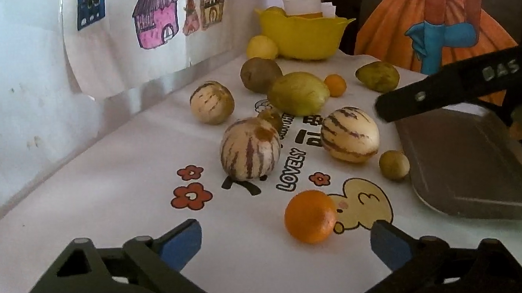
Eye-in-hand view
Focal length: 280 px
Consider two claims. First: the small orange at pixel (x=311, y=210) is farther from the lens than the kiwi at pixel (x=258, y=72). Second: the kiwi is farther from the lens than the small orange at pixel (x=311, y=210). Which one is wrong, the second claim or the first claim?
The first claim.
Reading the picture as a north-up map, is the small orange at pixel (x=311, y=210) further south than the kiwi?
Yes.
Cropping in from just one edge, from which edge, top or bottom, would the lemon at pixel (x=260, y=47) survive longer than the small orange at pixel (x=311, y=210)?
Bottom.
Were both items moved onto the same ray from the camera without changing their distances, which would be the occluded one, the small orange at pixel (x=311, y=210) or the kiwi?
The kiwi.
